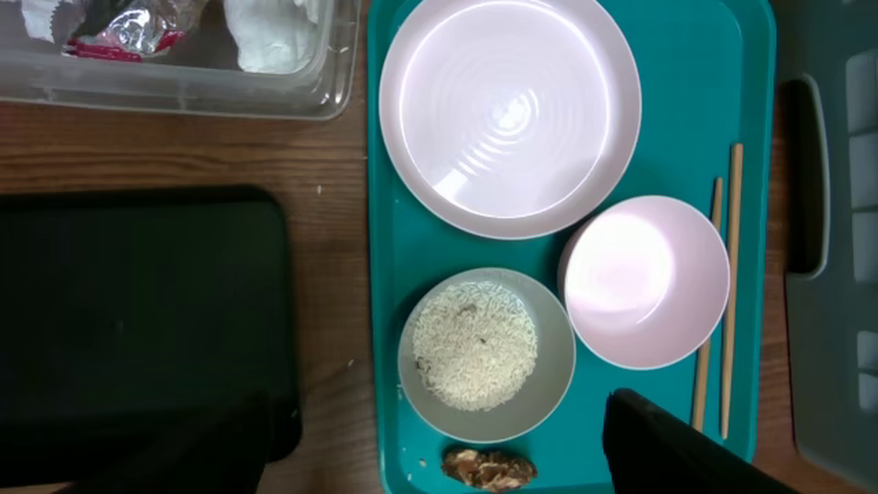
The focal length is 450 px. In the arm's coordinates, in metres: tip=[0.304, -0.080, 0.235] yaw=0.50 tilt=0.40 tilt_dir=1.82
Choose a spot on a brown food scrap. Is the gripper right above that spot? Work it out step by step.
Brown food scrap: pixel (498, 472)
Going straight down, the gripper lands at: (404, 272)
Error right in the picture ≈ 0.069 m
Error up in the picture ≈ -0.148 m
Picture right, in the arm's axes = (cos(yaw), sin(yaw)) = (cos(0.50), sin(0.50)) = (0.878, 0.479)
Picture up, in the arm's axes = (-sin(yaw), cos(yaw)) = (-0.479, 0.878)
Move = error right · picture right + error up · picture up = 0.069 · (0.878, 0.479) + (-0.148) · (-0.479, 0.878) = (0.131, -0.097) m
Goal = tip + move = (0.304, -0.080) + (0.131, -0.097) = (0.435, -0.177) m
Length of the move = √(0.131² + (-0.097)²) = 0.163 m
Lined up (within 0.02 m)? 0.163 ≥ 0.02, so no
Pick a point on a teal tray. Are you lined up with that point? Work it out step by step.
Teal tray: pixel (703, 40)
Going straight down, the gripper lands at: (404, 272)
Error right in the picture ≈ 0.228 m
Error up in the picture ≈ 0.179 m
Picture right, in the arm's axes = (cos(yaw), sin(yaw)) = (cos(0.50), sin(0.50)) = (0.878, 0.479)
Picture up, in the arm's axes = (-sin(yaw), cos(yaw)) = (-0.479, 0.878)
Move = error right · picture right + error up · picture up = 0.228 · (0.878, 0.479) + 0.179 · (-0.479, 0.878) = (0.114, 0.266) m
Goal = tip + move = (0.304, -0.080) + (0.114, 0.266) = (0.418, 0.186) m
Length of the move = √(0.114² + 0.266²) = 0.289 m
Lined up (within 0.02 m)? 0.289 ≥ 0.02, so no
